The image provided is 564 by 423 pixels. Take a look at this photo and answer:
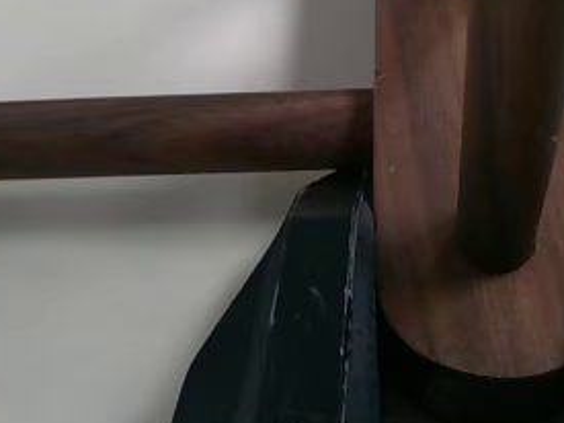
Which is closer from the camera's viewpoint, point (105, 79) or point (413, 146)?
point (413, 146)

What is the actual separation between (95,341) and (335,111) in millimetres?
40

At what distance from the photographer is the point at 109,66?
0.415 ft

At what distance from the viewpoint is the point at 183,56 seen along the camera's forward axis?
0.408ft

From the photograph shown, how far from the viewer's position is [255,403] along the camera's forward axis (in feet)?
0.22

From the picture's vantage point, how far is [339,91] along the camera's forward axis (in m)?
0.10

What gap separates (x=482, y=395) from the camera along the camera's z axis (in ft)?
0.25

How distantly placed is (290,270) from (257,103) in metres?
0.03

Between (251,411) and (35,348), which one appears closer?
(251,411)

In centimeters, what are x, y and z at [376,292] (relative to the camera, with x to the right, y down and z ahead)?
(0.9, 0.8, 8.0)

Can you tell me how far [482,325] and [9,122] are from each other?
0.193ft

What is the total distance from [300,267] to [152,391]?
3.2 cm

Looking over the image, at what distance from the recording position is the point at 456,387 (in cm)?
7.8

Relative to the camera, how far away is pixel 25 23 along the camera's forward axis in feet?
0.45

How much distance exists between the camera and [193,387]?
0.225 ft

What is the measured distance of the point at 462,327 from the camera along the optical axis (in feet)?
0.25

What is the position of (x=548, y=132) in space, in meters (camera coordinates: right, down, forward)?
(0.022, -0.006, 0.063)

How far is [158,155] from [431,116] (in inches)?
1.23

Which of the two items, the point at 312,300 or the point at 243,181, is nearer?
the point at 312,300

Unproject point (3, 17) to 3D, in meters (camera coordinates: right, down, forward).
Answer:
(-0.045, -0.032, 0.137)

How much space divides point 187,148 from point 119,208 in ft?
0.06
